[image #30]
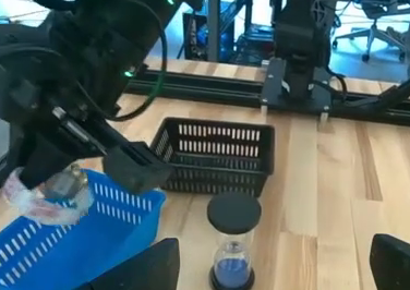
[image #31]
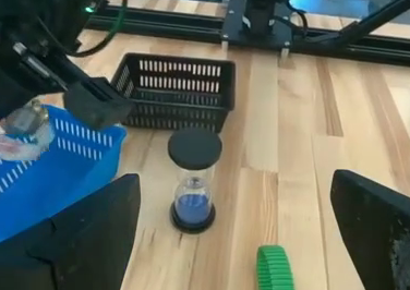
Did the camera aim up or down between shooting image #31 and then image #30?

Up.

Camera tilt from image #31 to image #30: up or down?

Up.

